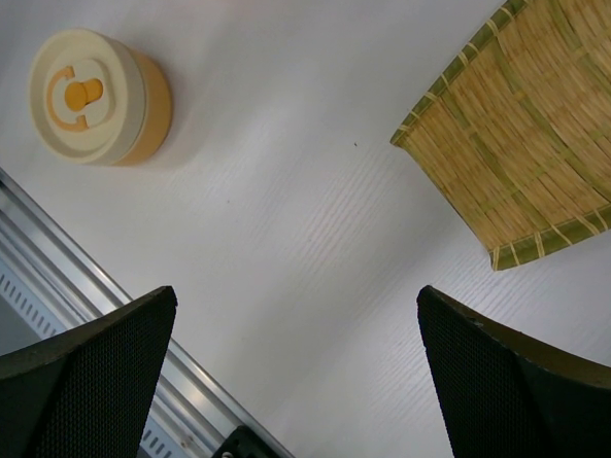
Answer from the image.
Prompt: I want to know how far the surface at (375, 202) is from the camera. In centimeters, please. Format: JSON
Response: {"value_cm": 34.2}

Prompt: I want to know how far the surface at (439, 147) is from the camera. In centimeters, please. Format: JSON
Response: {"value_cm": 29.8}

Prompt: I want to know how far the surface at (13, 66) is from the camera. In centimeters, please. Format: JSON
Response: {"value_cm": 45.7}

Prompt: I want to know how far the surface at (425, 149) is from the camera. In centimeters, please. Format: JSON
Response: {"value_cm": 30.0}

Prompt: I want to know how far the surface at (230, 232) is from the camera. In centimeters, please. Format: JSON
Response: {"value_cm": 38.8}

Prompt: I want to know how far the surface at (111, 379) is from the camera. In centimeters, please. Format: JSON
Response: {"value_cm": 9.8}

Prompt: What depth does the camera see the surface at (566, 401) at in centimeters? Format: JSON
Response: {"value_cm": 6.6}

Prompt: I'd like to know the distance between the surface at (230, 232) and the surface at (111, 379). In centimeters, please. Format: JSON
Response: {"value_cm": 29.3}

